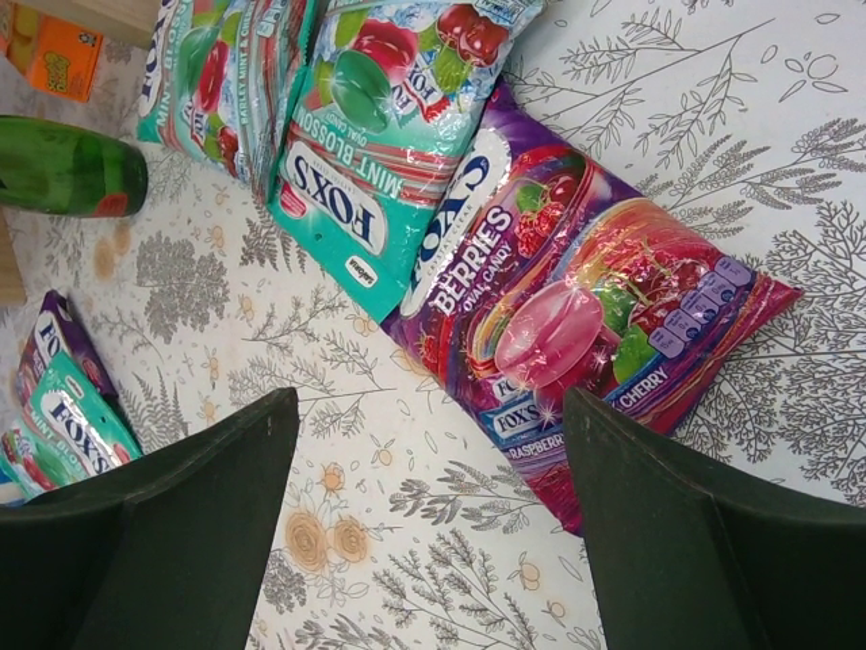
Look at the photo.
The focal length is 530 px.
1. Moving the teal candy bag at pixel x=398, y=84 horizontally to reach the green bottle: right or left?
left
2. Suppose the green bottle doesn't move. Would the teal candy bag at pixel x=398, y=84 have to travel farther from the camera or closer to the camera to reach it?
farther
